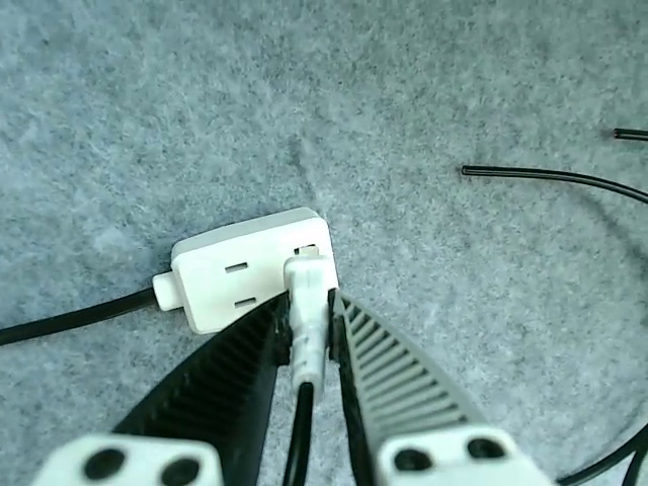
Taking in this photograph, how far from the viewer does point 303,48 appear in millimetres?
145

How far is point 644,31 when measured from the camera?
18.1 cm

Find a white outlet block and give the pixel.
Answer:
[229, 272]

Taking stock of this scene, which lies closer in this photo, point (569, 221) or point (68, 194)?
point (68, 194)

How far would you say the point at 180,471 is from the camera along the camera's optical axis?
7.3 cm

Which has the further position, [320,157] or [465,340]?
[465,340]

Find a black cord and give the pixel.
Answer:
(71,320)

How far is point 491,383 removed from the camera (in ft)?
0.680

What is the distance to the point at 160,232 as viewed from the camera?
0.487ft

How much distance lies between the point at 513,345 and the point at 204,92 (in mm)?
165

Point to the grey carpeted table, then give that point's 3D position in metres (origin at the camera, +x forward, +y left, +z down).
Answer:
[152,112], at (0.138, 0.052, -0.040)

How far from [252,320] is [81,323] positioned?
6.7cm

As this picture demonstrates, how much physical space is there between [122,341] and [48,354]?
0.89 inches

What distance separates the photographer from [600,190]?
195mm

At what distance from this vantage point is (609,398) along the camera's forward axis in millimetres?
233

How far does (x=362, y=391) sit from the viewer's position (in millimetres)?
91

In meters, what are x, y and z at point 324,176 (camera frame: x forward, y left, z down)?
(0.159, 0.000, -0.024)

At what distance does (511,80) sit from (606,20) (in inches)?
1.83

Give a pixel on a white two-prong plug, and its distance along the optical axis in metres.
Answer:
[308, 345], 0.120 metres

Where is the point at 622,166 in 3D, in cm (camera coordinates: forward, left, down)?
(19.5, -12.7, -3.3)

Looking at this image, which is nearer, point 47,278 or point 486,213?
point 47,278
